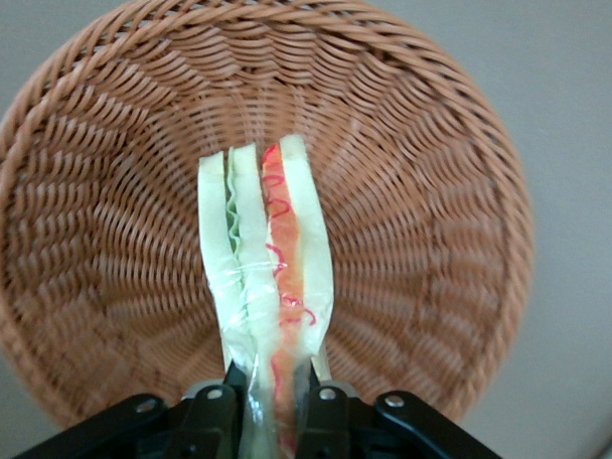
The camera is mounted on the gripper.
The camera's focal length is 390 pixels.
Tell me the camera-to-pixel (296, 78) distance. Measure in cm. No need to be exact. 22 centimetres.
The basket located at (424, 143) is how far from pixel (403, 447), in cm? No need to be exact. 17 centimetres.
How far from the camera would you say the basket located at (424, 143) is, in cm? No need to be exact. 22 centimetres.
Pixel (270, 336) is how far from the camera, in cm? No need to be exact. 14 centimetres.
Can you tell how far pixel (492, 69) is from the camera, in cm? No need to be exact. 24 centimetres.
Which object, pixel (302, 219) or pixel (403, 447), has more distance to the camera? Pixel (302, 219).
